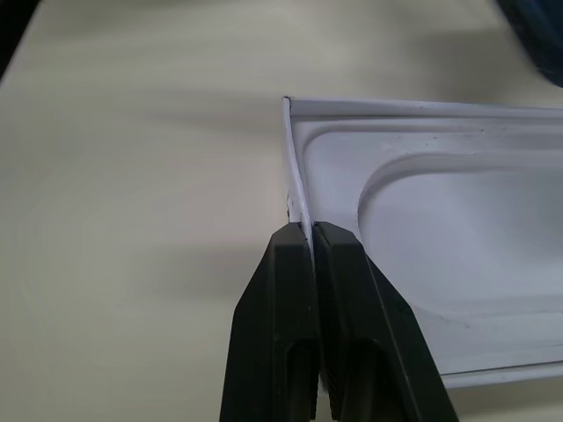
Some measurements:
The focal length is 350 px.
Q1. So how far is the surface at column 342, row 320 from the surface at column 436, row 173?
A1. roughly 84 mm

Q2. What's the depth of the surface at column 342, row 320 in this frame?
A2. roughly 61 mm

Q3. Find the distance between the surface at column 436, row 173 and the camera.
A3. roughly 124 mm

Q4. Along the viewing direction, how far away is the surface at column 478, row 313?
A4. roughly 97 mm

Q5. Report the depth value at the surface at column 320, row 213.
A5. roughly 106 mm

Q6. What's the depth of the surface at column 315, row 107 in this frame?
A6. roughly 124 mm

Q7. What's the depth to the surface at column 455, row 184?
A7. roughly 122 mm

